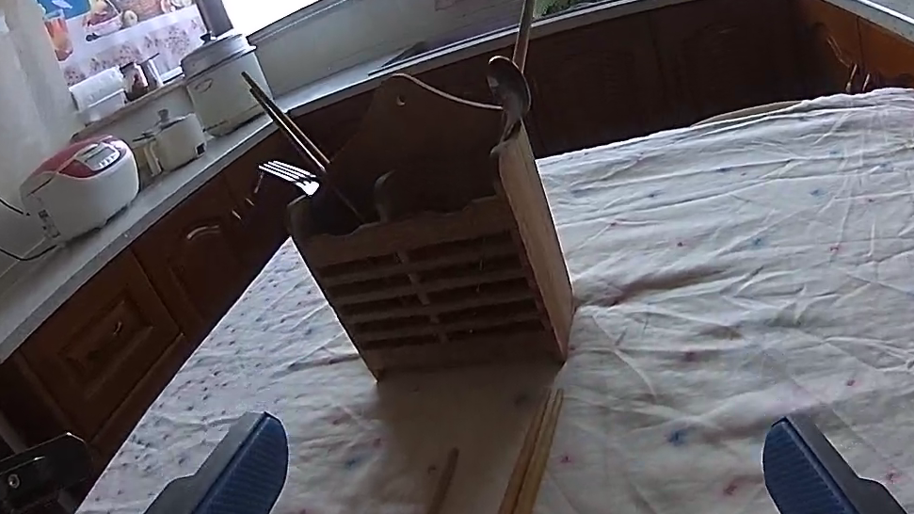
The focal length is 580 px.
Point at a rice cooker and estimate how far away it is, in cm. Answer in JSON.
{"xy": [83, 183], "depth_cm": 105.6}
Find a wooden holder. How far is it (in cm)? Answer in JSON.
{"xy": [470, 284], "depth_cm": 33.8}
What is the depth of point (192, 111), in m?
1.803
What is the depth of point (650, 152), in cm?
57.0
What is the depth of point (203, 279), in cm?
122.6
